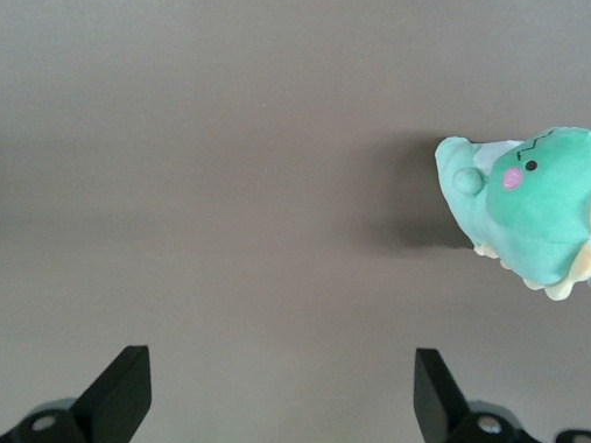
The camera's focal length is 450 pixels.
From the wrist cam's point of view, where is the green plush toy relative to the gripper's aim, horizontally and vertically in inches? Number only. Positive means right and up. 6.9, 1.3
What's the along-axis gap between the gripper tips and the green plush toy in inches? Number only. 6.5
